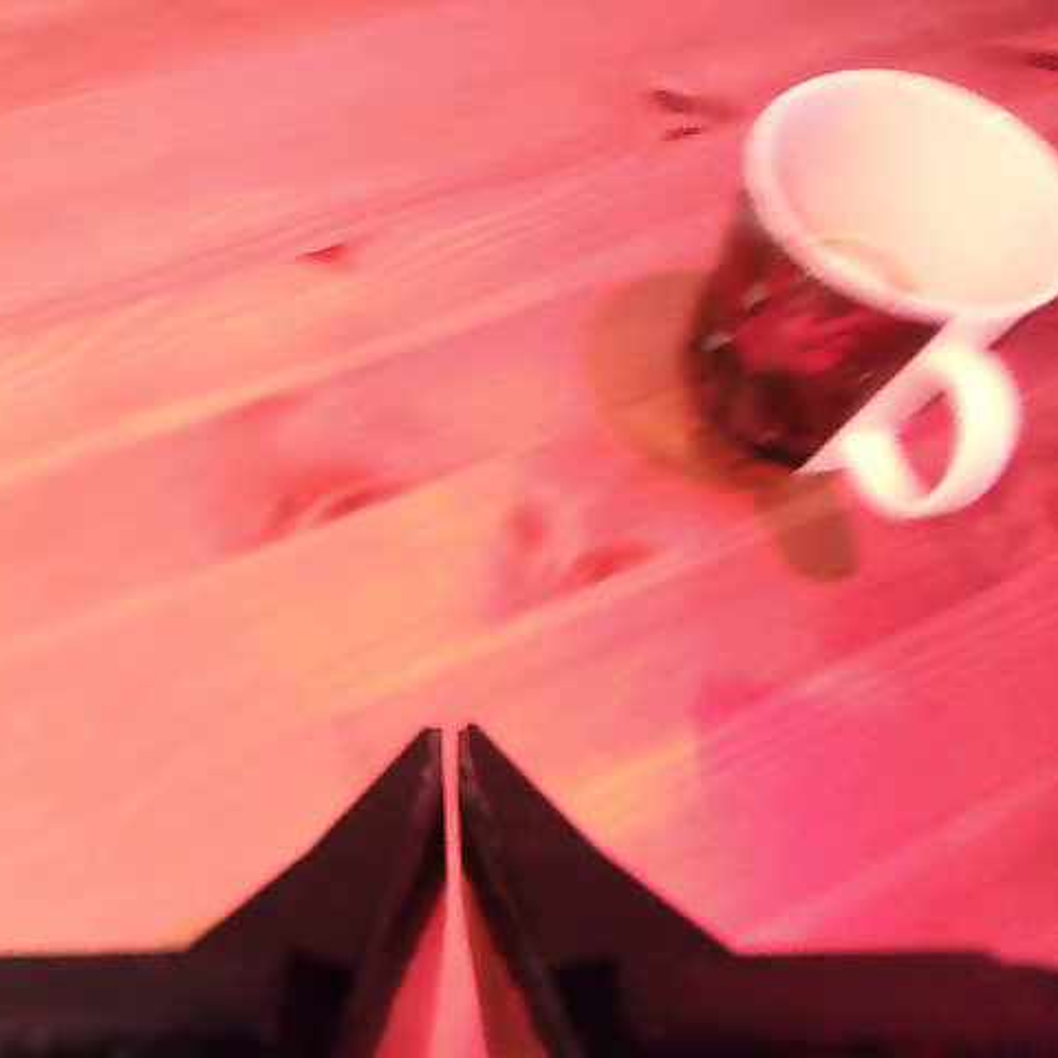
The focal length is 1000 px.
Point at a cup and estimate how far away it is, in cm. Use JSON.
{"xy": [909, 219], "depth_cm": 28.6}
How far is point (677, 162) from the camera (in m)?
0.350
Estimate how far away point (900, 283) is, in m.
0.299
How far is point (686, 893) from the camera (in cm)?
23.9
